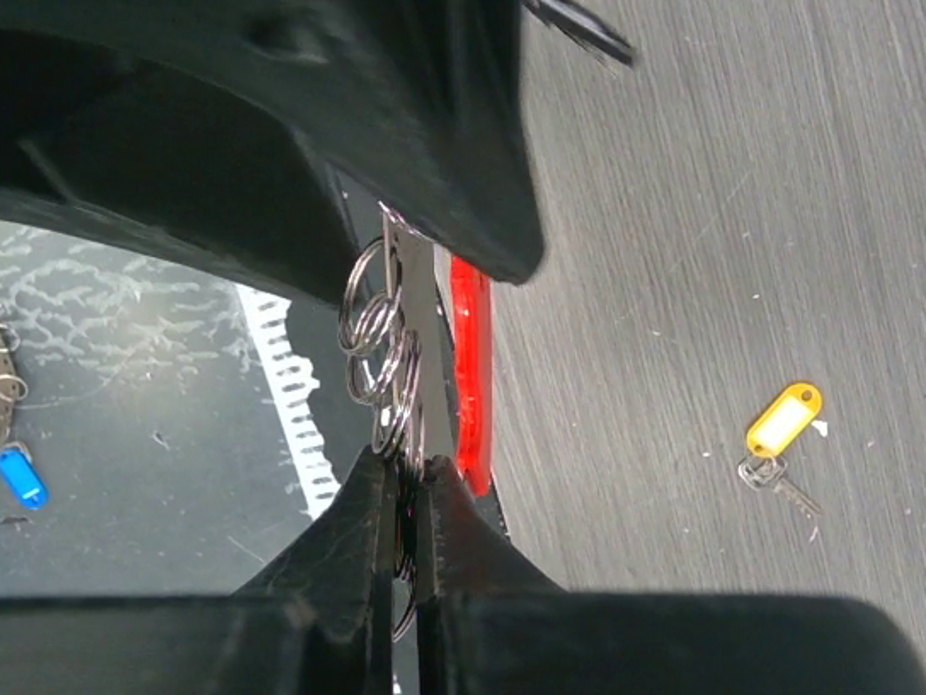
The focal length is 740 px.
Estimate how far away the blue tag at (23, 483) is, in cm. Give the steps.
Actual size ≈ 5.1 cm
Opposite edges: (5, 448), (37, 508)
Size in pixels = √((37 - 5)² + (508 - 448)²) = 68 px
Depth = focal length · actual size / size in pixels = 740 · 5.1 / 68 = 55.5 cm
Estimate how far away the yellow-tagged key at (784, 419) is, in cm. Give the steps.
Actual size ≈ 4.9 cm
Opposite edges: (752, 453), (814, 388)
Size in pixels = √((814 - 752)² + (453 - 388)²) = 90 px
Depth = focal length · actual size / size in pixels = 740 · 4.9 / 90 = 40.3 cm
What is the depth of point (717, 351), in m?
0.416
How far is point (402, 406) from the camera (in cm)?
13.1
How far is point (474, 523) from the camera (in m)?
0.099
